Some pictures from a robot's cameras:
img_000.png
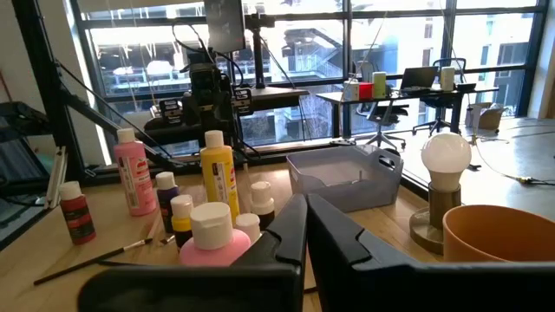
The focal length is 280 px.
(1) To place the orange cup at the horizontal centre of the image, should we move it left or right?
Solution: Left
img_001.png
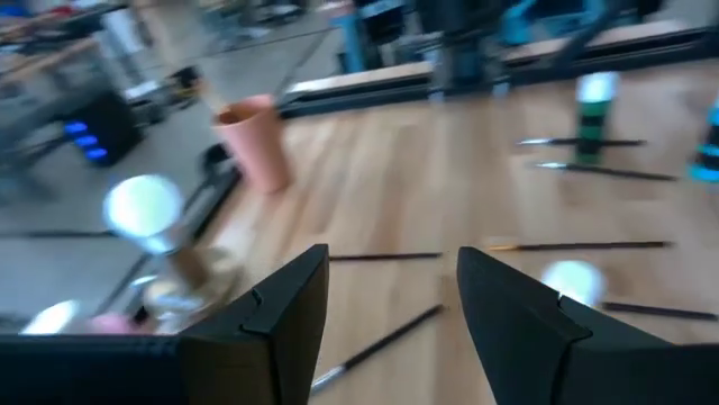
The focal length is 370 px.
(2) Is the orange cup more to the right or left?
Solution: Left
